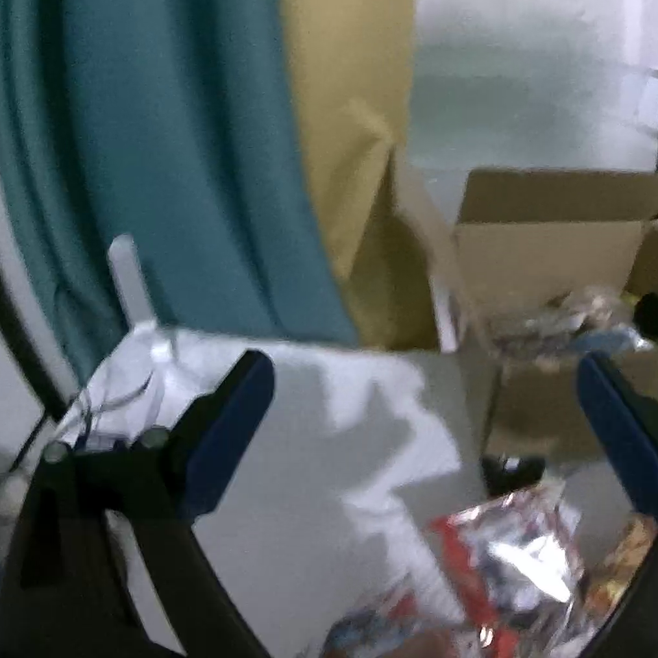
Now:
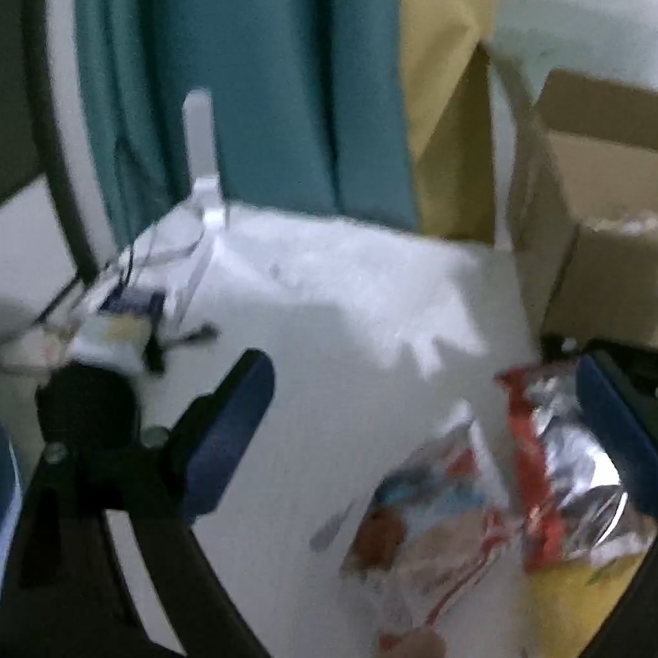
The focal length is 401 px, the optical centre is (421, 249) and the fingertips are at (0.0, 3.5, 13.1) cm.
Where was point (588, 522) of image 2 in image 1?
[536, 631]
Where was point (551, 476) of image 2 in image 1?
[494, 600]
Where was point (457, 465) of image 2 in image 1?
[398, 609]
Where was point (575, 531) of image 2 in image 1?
[526, 640]
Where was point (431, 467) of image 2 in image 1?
[374, 612]
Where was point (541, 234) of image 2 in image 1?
[472, 356]
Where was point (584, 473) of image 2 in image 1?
[526, 591]
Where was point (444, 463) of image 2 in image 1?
[387, 607]
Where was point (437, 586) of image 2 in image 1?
out of view
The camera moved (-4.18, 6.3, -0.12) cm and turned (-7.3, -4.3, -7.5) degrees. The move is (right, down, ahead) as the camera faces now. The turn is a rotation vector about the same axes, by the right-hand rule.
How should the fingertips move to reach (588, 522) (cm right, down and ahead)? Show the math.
Match in image 1: (536, 631)
Lens distortion: too large to triangulate
Depth ≈ 17.1 cm
Right of the camera ≈ 9.3 cm
Down from the camera ≈ 15.2 cm
Offset = (right, down, depth) - fingertips = (9.3, 15.2, 17.1) - (0.0, 3.5, 13.1) = (9.3, 11.7, 4.0) cm
Between the fingers? no
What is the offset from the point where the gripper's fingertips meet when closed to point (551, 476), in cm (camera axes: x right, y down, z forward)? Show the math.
Match in image 1: (494, 600)
Lens distortion: too large to triangulate
Depth ≈ 18.7 cm
Right of the camera ≈ 7.1 cm
Down from the camera ≈ 12.5 cm
Offset = (right, down, depth) - fingertips = (7.1, 12.5, 18.7) - (0.0, 3.5, 13.1) = (7.1, 9.0, 5.6) cm
Between the fingers? no
